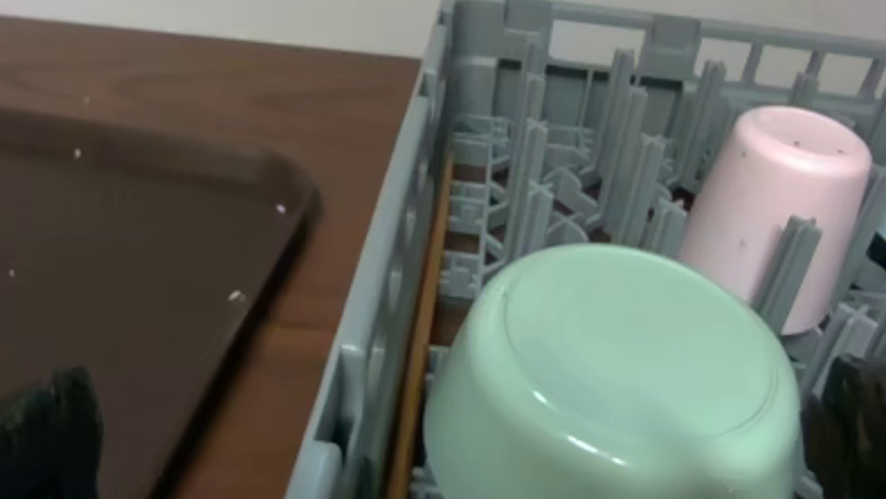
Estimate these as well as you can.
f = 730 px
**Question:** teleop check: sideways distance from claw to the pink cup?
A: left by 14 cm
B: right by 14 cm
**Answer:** B

